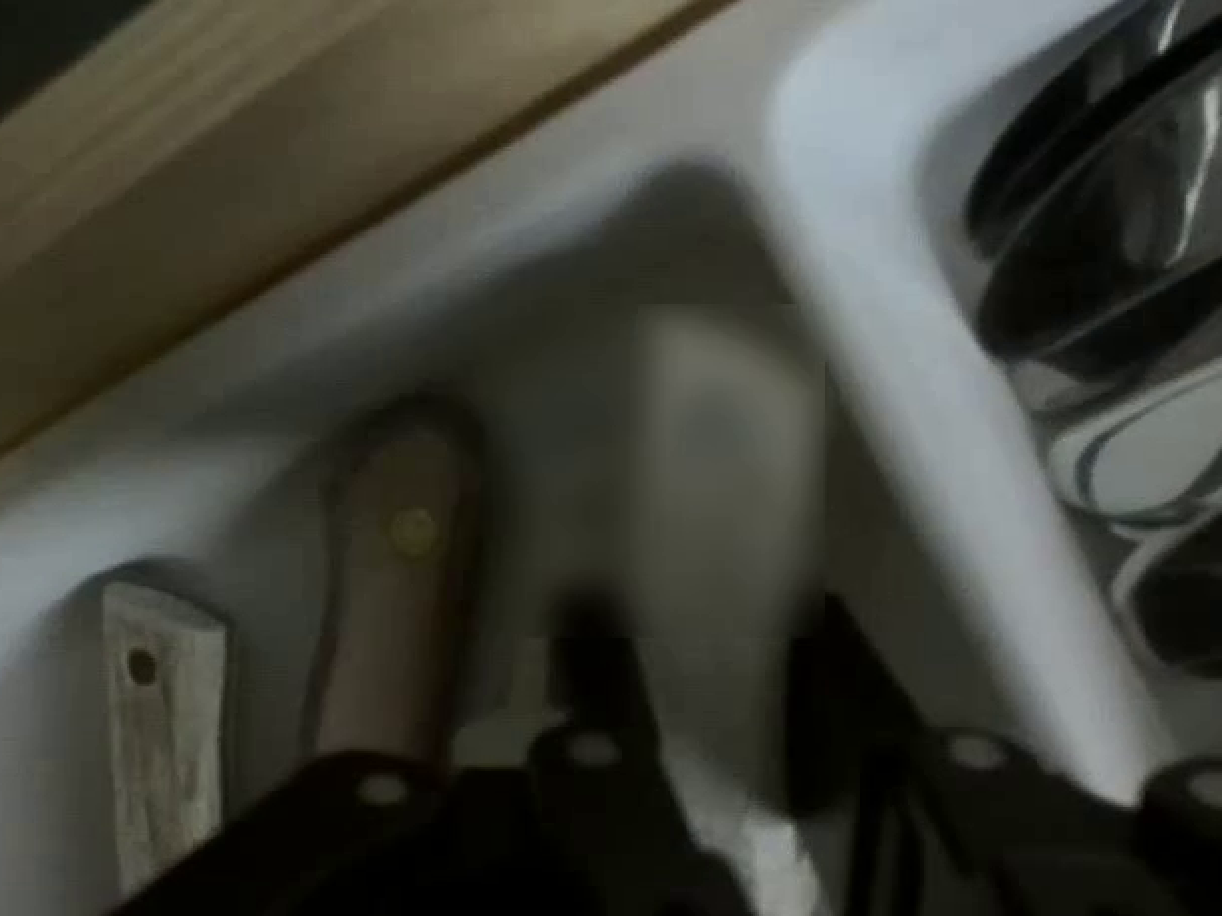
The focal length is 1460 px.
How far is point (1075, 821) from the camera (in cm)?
11.6
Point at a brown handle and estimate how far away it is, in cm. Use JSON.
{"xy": [410, 483], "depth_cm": 18.8}
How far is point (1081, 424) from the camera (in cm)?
16.5
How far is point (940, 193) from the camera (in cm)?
16.5
